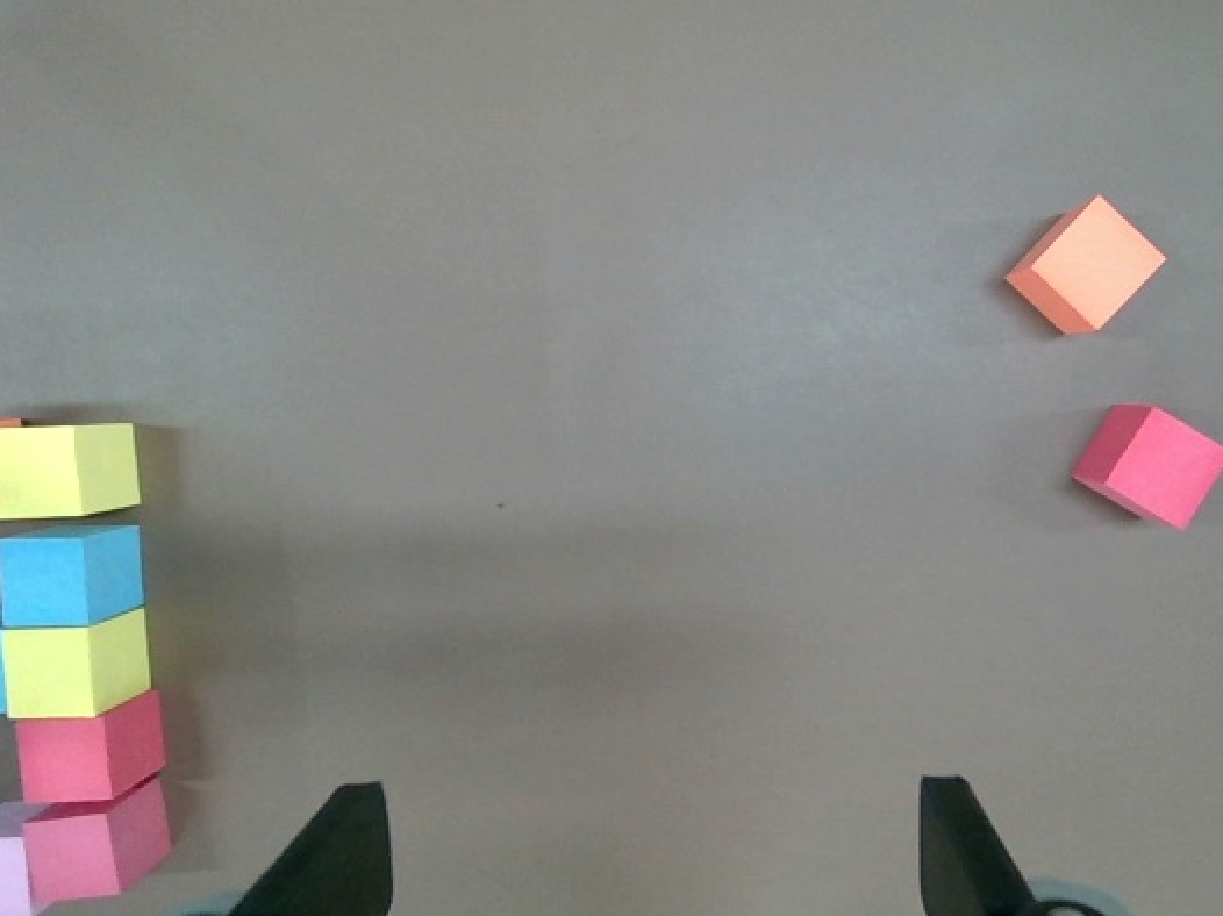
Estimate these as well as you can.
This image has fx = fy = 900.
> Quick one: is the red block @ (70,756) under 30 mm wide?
Nope.
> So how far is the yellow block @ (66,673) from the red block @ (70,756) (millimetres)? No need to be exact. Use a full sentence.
The distance from the yellow block @ (66,673) to the red block @ (70,756) is 60 mm.
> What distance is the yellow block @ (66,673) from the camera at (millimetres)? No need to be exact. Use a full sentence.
Along the camera's viewing axis, the yellow block @ (66,673) is 605 mm out.
